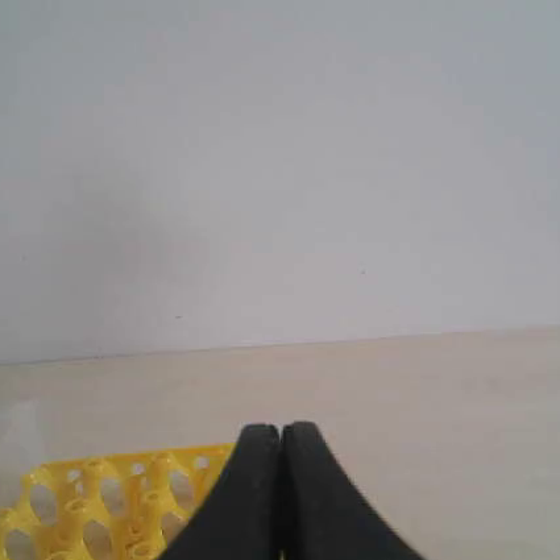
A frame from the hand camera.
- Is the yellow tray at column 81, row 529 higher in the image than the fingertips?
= no
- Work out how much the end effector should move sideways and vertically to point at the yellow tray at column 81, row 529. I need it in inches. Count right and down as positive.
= (-4.3, 7.5)
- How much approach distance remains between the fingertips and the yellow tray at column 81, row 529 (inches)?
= 8.2
